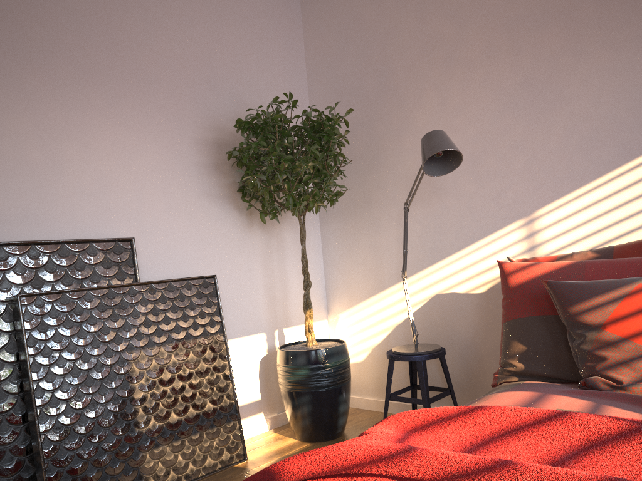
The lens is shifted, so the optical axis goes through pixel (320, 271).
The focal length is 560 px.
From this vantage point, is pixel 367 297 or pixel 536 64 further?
pixel 367 297

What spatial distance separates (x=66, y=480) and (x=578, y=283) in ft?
7.31

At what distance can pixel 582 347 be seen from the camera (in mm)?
1974

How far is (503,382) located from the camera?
7.54ft

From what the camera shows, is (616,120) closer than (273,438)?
Yes

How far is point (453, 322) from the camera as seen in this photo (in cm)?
330

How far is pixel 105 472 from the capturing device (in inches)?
96.8

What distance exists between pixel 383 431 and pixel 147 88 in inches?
93.5

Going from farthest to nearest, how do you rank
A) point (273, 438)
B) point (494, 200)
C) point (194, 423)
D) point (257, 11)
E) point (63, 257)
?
point (257, 11) → point (273, 438) → point (494, 200) → point (194, 423) → point (63, 257)

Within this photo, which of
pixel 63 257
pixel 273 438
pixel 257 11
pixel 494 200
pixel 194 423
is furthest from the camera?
pixel 257 11

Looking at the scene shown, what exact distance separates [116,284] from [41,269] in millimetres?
356

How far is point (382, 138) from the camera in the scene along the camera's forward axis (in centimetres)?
355

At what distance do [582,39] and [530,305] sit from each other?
1402mm

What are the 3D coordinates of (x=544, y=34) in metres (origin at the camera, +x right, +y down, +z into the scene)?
(1.14, -1.20, 2.83)

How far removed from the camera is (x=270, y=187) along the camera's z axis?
3.14m

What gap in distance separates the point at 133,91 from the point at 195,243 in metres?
0.88

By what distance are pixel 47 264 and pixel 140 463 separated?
1009mm

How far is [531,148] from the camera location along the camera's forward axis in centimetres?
291

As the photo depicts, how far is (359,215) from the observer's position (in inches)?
146

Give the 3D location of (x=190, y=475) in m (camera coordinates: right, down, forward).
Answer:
(-0.65, 1.02, 2.75)

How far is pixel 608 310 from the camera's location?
198 centimetres

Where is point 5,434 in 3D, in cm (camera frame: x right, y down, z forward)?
(-131, 68, 230)

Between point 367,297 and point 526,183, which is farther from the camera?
point 367,297
